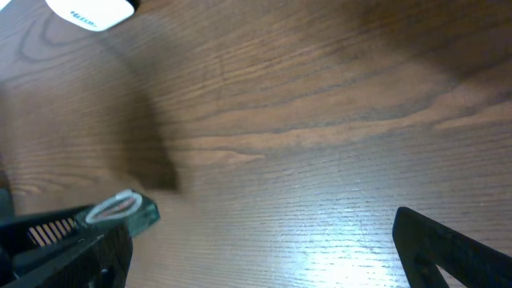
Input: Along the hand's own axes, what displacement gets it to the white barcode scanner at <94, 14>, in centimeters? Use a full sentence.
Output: Measured from the fingertips in the end effector's frame, the white barcode scanner at <94, 14> lies 19 centimeters left, 8 centimeters up and 27 centimeters forward.
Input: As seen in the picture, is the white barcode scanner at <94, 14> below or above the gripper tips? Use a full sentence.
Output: In the picture, the white barcode scanner at <94, 14> is above the gripper tips.
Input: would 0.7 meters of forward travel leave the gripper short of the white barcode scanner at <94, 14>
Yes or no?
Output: no
